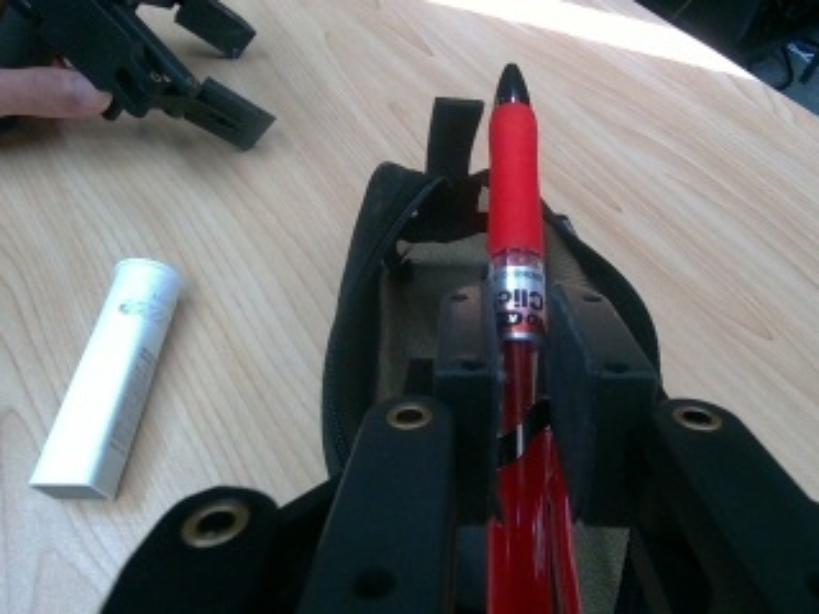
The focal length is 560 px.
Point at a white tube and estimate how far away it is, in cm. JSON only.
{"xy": [90, 438], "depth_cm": 18.2}
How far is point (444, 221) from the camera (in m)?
0.235
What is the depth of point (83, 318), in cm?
23.1
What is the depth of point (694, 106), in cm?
36.8
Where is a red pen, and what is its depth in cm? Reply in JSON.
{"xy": [531, 556], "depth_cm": 9.4}
